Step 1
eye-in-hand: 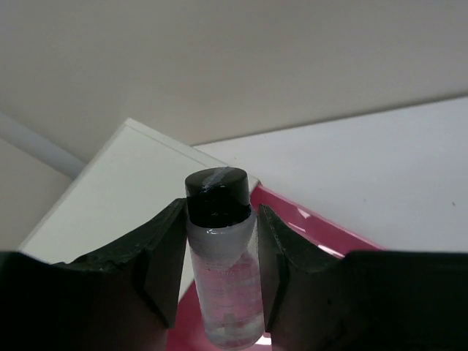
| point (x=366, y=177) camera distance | 37.0 centimetres. |
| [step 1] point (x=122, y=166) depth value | 28.1 centimetres. |
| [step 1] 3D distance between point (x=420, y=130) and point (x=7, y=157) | 57.1 centimetres. |
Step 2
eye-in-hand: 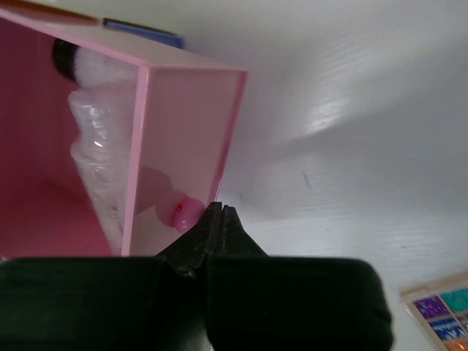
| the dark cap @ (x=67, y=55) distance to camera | 14.9 centimetres. |
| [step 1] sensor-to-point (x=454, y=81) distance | 36.5 centimetres. |
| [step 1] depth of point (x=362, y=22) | 29.6 centimetres. |
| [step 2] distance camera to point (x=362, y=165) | 21.1 centimetres. |
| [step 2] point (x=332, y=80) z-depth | 20.4 centimetres. |
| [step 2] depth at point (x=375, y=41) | 18.5 centimetres. |
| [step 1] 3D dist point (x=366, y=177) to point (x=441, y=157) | 9.3 centimetres. |
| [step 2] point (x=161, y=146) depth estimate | 11.3 centimetres. |
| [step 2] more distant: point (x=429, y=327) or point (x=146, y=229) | Point (x=429, y=327). |
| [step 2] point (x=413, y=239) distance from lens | 20.8 centimetres. |
